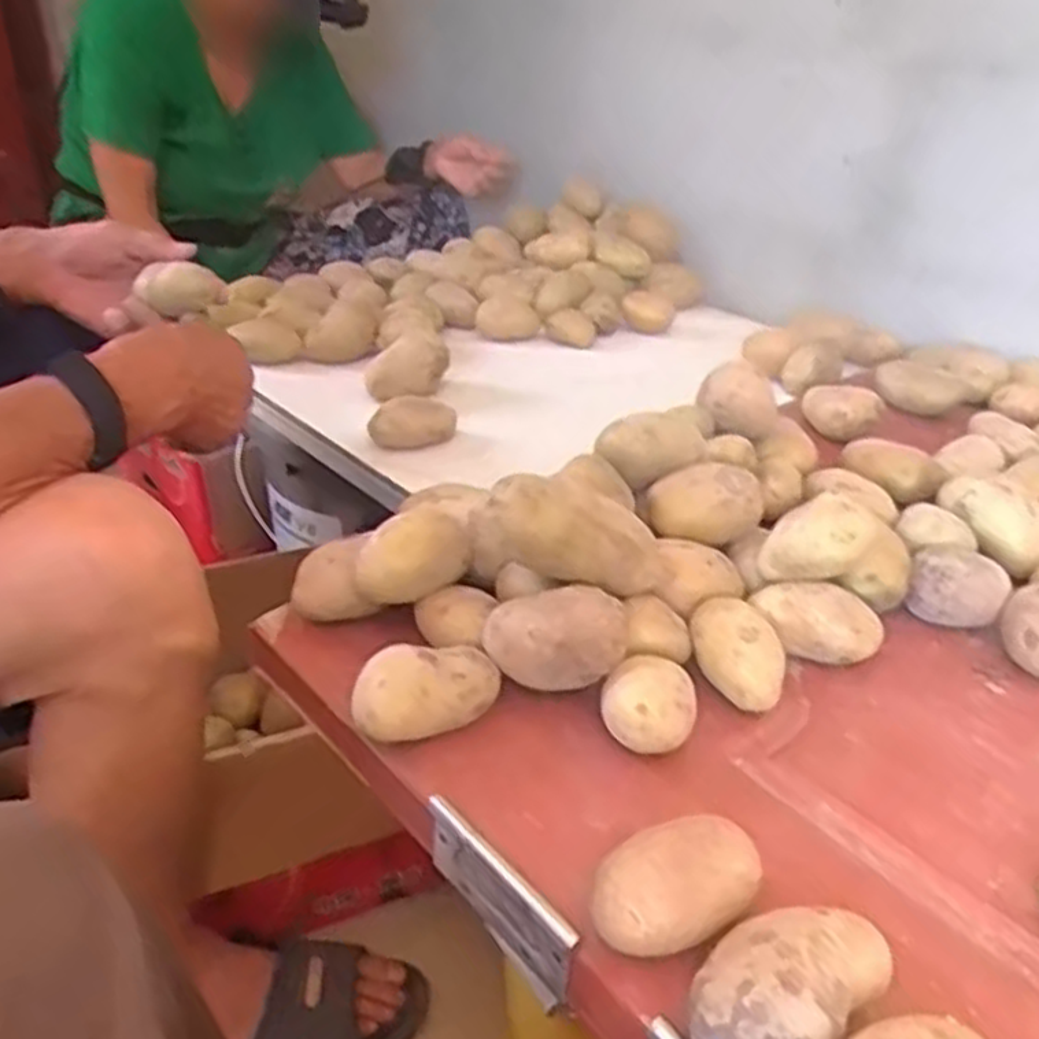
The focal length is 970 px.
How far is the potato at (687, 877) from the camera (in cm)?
42.2
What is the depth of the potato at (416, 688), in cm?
52.6
